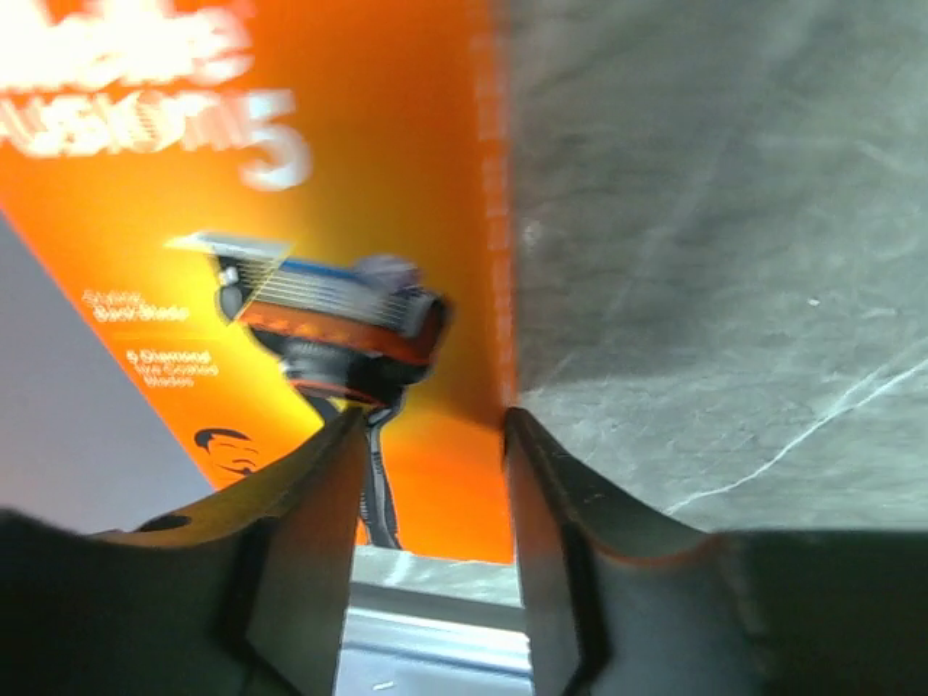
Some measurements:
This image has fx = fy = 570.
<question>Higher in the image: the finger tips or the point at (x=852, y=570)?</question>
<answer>the finger tips</answer>
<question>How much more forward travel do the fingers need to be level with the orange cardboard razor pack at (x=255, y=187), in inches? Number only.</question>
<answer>0.4</answer>
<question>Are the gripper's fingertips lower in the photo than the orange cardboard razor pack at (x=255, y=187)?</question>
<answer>yes</answer>
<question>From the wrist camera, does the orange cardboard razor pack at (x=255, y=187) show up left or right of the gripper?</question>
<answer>left</answer>
